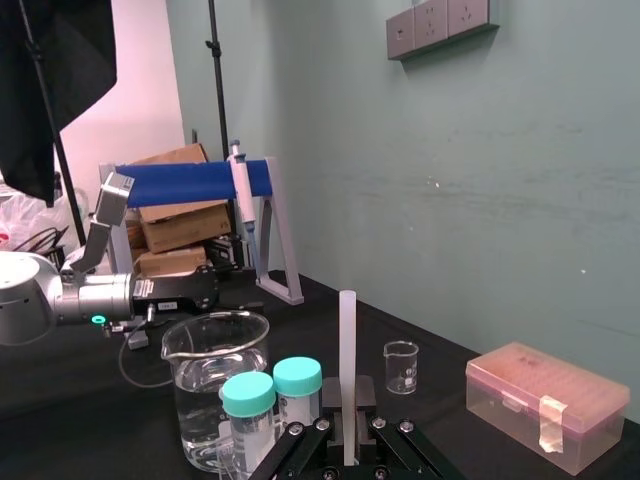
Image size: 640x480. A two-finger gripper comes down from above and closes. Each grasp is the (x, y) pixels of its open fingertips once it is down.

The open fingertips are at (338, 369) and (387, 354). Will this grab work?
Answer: No

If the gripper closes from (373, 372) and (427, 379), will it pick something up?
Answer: Yes

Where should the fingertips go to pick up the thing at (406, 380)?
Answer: [[375, 370], [426, 373]]

